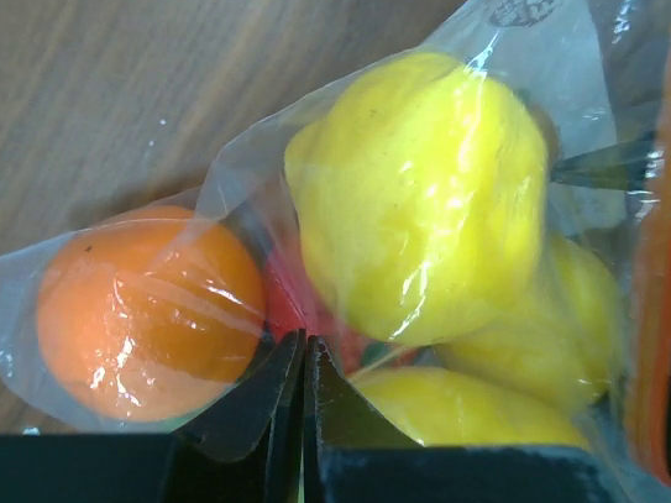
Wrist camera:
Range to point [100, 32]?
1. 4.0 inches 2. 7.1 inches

2

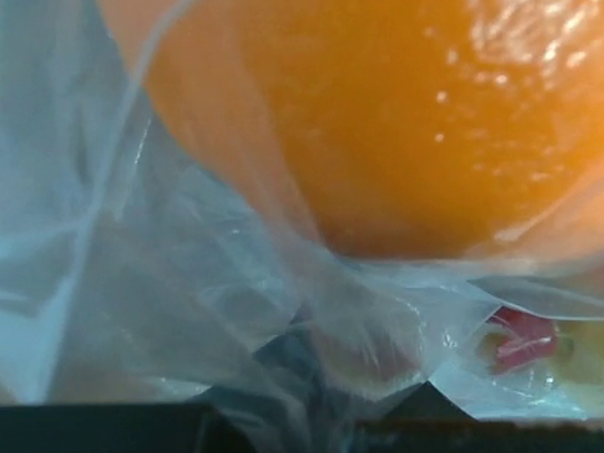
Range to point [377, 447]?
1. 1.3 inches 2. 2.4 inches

1

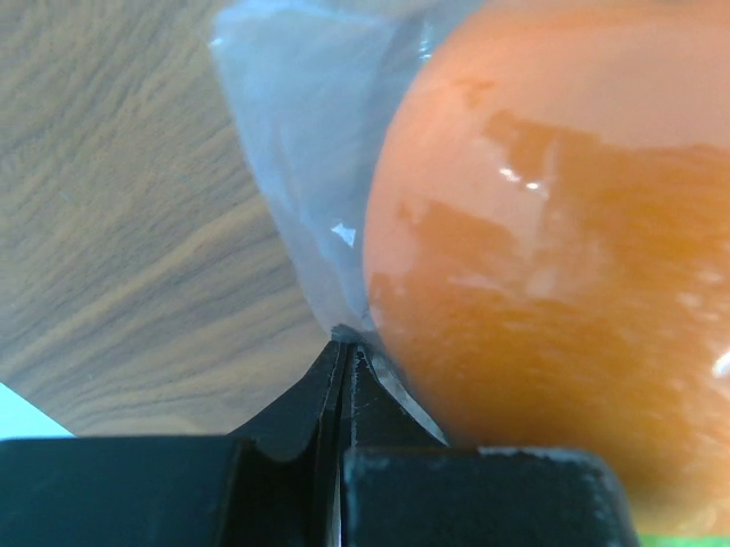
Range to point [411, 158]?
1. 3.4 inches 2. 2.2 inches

1

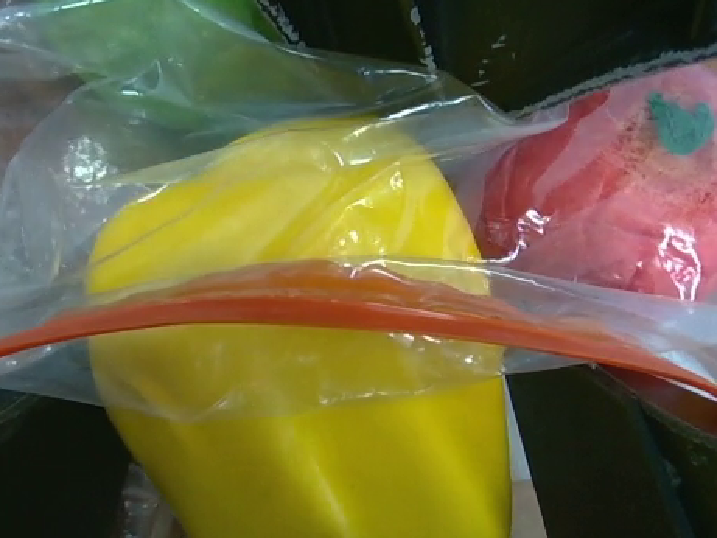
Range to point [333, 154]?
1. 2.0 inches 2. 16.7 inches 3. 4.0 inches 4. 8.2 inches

3

